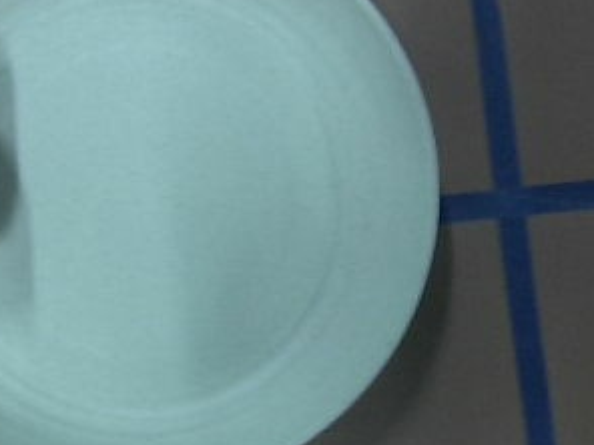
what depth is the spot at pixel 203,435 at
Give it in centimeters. That's 30.5 centimeters.
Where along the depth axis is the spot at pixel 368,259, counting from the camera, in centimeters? Approximately 31.6 centimeters.
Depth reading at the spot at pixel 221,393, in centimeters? Roughly 31.3 centimeters.
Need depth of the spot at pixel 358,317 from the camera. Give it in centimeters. The camera is 31.0 centimeters from the spot at pixel 358,317.
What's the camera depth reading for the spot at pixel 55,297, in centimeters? Its depth is about 31.6 centimeters.
